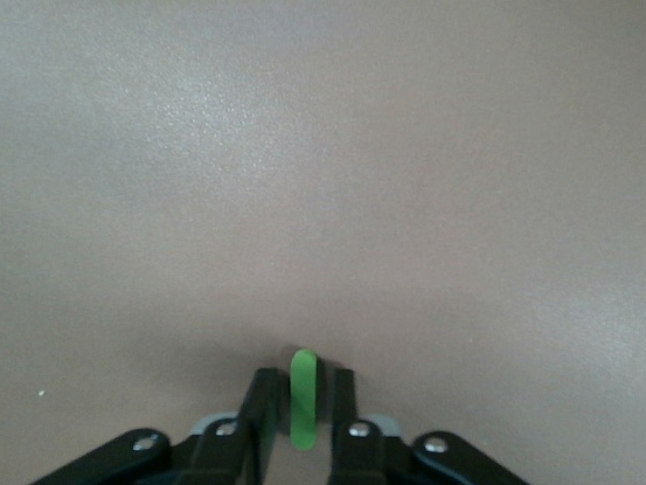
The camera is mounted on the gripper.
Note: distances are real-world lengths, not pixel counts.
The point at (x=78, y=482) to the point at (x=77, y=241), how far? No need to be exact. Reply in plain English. The distance from the point at (x=78, y=482) to the point at (x=77, y=241) is 88 millimetres.
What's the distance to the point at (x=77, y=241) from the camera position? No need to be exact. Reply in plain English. From the lens, the point at (x=77, y=241) is about 162 millimetres away.
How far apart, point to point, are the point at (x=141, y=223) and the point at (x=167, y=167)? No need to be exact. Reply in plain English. A straight line from the point at (x=141, y=223) to the point at (x=167, y=167) would be 22 millimetres long.
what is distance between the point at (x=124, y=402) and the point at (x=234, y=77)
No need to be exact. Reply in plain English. Between the point at (x=124, y=402) and the point at (x=234, y=77), the distance is 121 millimetres.
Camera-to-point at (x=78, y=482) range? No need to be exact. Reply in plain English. Relative to the camera, the point at (x=78, y=482) sits at a depth of 100 millimetres.
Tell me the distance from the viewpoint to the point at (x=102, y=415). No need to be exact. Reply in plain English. From the lens, the point at (x=102, y=415) is about 161 millimetres away.
